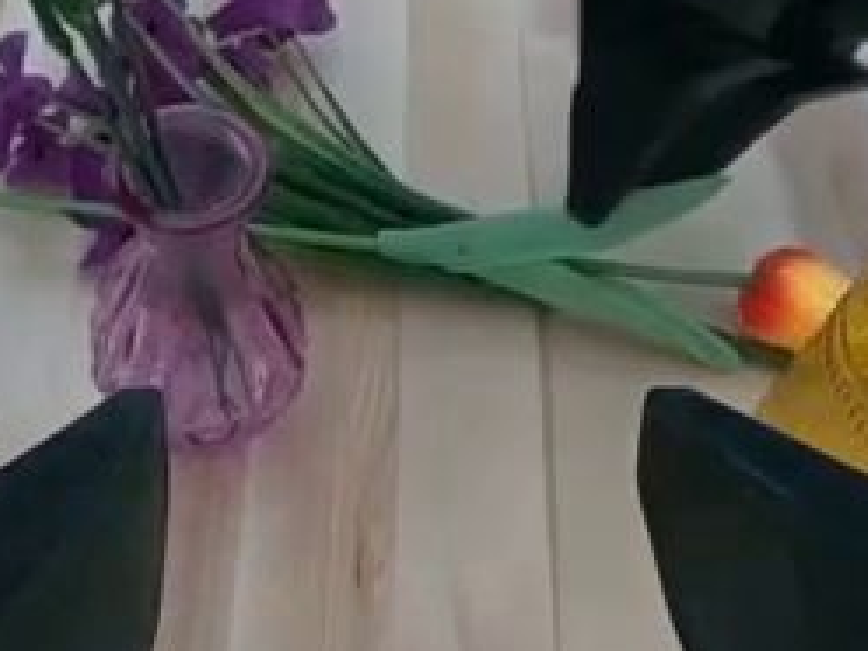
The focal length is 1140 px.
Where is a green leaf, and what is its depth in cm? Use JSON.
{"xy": [505, 239], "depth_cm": 34.7}
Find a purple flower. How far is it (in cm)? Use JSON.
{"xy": [5, 99], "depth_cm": 36.7}
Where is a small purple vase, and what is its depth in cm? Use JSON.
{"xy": [201, 320], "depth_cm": 28.7}
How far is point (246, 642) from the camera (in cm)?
30.3
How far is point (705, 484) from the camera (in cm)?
9.1
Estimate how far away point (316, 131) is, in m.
0.386
